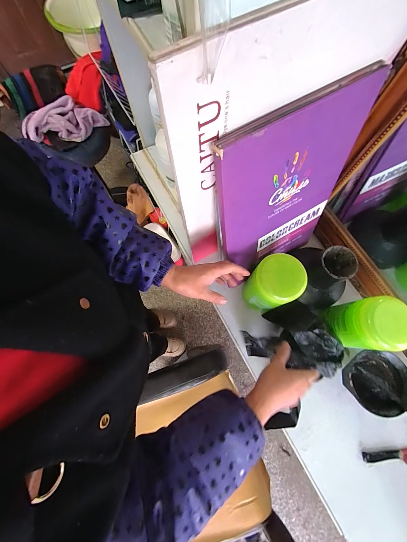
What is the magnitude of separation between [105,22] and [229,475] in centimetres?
74.7

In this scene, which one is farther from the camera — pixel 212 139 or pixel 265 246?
pixel 265 246

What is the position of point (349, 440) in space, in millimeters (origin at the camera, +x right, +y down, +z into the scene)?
(307, 357, 462)

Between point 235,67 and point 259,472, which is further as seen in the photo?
point 259,472

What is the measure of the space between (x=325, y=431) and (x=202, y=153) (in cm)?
58.7

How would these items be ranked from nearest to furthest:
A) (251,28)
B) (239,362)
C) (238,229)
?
(251,28) < (238,229) < (239,362)

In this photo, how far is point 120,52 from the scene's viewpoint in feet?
1.481

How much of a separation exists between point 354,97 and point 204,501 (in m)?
0.523

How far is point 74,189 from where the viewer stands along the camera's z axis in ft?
0.937

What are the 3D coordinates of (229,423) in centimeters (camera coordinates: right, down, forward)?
(3.4, 20.2, 29.0)

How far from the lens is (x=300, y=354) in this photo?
0.427 meters

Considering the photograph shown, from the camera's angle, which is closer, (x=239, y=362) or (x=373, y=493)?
(x=373, y=493)

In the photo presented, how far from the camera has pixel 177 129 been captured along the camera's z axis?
0.704 feet

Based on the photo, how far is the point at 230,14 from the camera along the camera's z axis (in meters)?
0.163

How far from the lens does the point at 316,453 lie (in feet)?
1.490

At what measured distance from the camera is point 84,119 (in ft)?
2.742

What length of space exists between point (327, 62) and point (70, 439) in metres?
0.427

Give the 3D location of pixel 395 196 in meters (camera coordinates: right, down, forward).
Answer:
(0.521, -0.203, 0.595)

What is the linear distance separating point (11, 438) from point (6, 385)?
0.106 ft

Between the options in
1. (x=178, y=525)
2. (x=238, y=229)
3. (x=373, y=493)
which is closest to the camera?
(x=178, y=525)

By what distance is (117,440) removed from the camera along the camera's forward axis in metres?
0.209

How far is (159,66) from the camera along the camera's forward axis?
0.527ft

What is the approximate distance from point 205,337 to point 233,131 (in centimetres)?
111.9
